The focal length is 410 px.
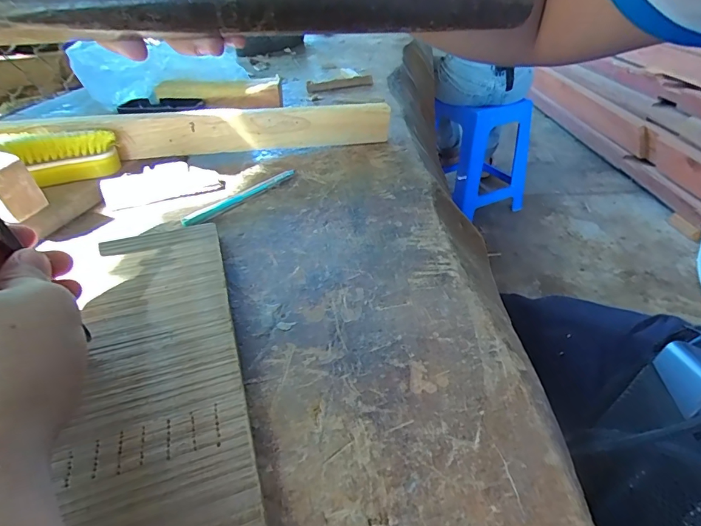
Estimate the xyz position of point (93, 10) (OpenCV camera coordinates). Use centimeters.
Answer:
(-11.3, -11.1, 18.0)

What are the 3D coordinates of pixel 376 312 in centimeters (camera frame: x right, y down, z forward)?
(1.7, 3.2, 26.2)

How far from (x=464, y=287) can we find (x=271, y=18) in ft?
0.644

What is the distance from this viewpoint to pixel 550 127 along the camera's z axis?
89.01 inches

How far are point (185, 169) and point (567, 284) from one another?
1284 millimetres

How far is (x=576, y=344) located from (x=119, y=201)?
1.540ft

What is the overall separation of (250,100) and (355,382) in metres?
0.485

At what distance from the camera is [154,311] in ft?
0.798

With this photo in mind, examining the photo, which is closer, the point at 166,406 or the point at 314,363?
the point at 166,406

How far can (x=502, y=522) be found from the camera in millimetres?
162

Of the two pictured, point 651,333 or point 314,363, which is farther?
point 651,333

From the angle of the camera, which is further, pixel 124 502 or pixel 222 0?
pixel 222 0

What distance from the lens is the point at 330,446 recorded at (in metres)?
0.190

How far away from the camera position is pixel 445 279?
0.943 ft

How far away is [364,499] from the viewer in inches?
6.70

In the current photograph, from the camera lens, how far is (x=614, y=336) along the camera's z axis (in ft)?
1.369

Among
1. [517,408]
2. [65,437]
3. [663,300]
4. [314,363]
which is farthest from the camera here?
[663,300]

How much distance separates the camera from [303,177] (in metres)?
0.425

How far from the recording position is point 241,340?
244 millimetres

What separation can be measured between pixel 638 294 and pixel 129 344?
1464 millimetres

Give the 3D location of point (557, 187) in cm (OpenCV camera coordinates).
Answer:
(92.3, -33.6, 182.5)

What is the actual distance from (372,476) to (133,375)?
12.7cm

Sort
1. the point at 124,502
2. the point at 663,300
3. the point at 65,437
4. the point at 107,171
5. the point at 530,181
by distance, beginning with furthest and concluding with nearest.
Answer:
the point at 530,181, the point at 663,300, the point at 107,171, the point at 65,437, the point at 124,502
